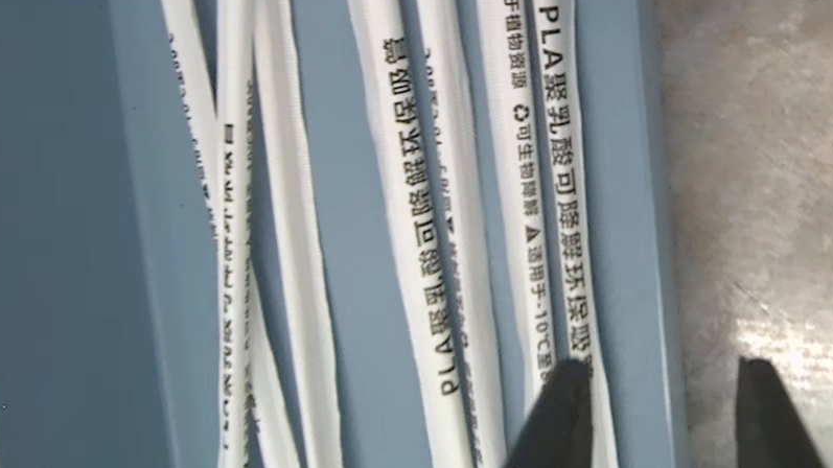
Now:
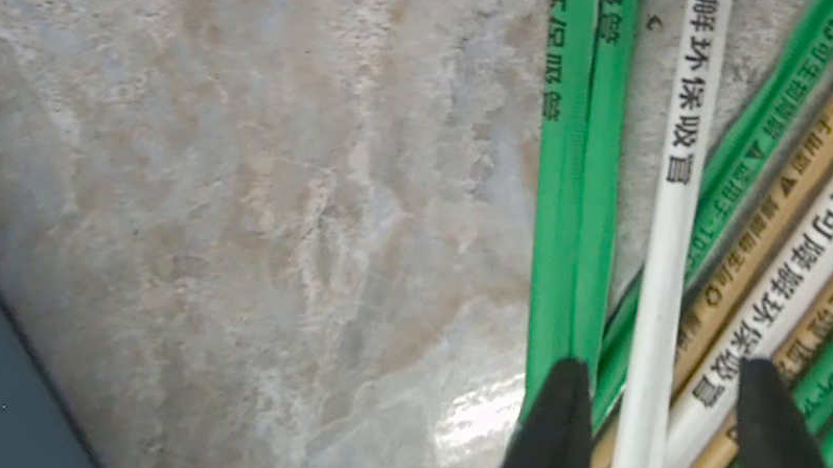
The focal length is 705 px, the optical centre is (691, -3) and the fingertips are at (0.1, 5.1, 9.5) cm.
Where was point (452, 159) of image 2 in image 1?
out of view
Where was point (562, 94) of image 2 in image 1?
out of view
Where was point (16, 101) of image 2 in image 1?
out of view
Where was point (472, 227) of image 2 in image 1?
out of view
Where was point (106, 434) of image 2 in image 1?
[698, 255]
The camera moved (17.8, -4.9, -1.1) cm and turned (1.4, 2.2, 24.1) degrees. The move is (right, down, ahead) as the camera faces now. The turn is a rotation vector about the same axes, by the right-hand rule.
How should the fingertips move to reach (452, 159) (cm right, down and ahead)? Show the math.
Match in image 1: out of view, so can't triangulate
Depth by eye ≈ 16.3 cm
Right of the camera ≈ -5.5 cm
Down from the camera ≈ 3.5 cm
From the fingertips = (right, down, depth) - fingertips = (-5.5, 3.5, 16.3) - (0.1, 5.1, 9.5) = (-5.6, -1.6, 6.8) cm
Between the fingers? no
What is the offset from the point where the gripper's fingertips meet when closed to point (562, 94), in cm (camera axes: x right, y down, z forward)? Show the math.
Match in image 1: out of view, so can't triangulate
Depth by eye ≈ 15.1 cm
Right of the camera ≈ -2.7 cm
Down from the camera ≈ 1.9 cm
From the fingertips = (right, down, depth) - fingertips = (-2.7, 1.9, 15.1) - (0.1, 5.1, 9.5) = (-2.8, -3.2, 5.6) cm
Between the fingers? no
